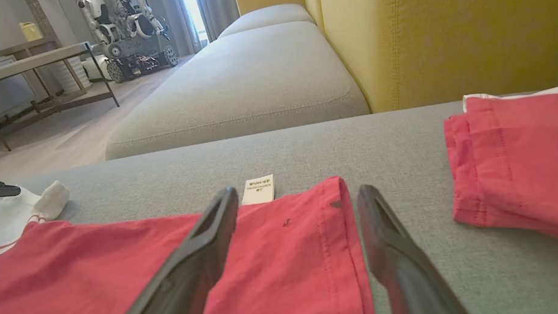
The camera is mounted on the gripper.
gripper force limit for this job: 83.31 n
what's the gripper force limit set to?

the gripper force limit is 83.31 n.

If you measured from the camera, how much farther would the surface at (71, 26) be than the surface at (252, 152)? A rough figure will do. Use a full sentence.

From the viewpoint, the surface at (71, 26) is farther than the surface at (252, 152) by approximately 3040 mm.

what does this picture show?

a two-fingered gripper over a red cloth on a grey and yellow sofa in a room.

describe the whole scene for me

a gripper is reaching over a grey cushioned seat where a red cloth with a small pale tag lies, with another folded red cloth off to the right. a yellow padded backrest runs along the upper right. in the background there's a table with thin dark legs and a wheeled machine near a curtained window.

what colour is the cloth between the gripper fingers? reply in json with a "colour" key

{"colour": "red"}

